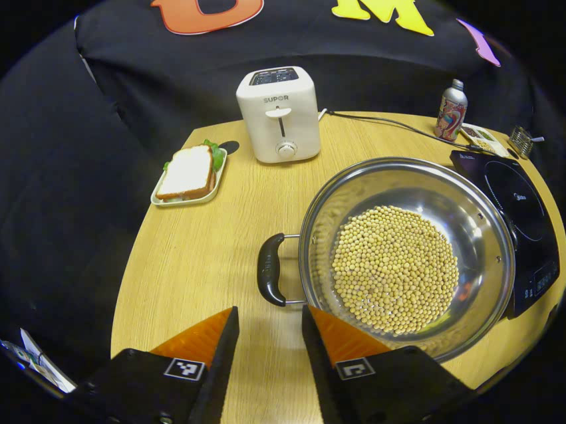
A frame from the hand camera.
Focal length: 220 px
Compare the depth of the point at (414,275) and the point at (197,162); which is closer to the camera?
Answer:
Of the point at (197,162) and the point at (414,275), the one nearer the lens is the point at (414,275).
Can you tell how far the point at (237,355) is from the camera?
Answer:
The z-distance from the camera to the point at (237,355) is 18.8 cm.
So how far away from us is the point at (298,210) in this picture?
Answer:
The camera sees the point at (298,210) at a depth of 31.4 cm.
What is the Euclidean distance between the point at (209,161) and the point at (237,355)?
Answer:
As the crow flies, the point at (209,161) to the point at (237,355) is 35.5 cm.
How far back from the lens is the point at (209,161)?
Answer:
The scene depth at the point at (209,161) is 36.6 cm.
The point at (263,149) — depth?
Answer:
The image puts the point at (263,149) at a depth of 35.9 cm.
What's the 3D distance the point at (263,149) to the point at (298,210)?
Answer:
Straight-line distance, the point at (263,149) to the point at (298,210): 14.2 cm.
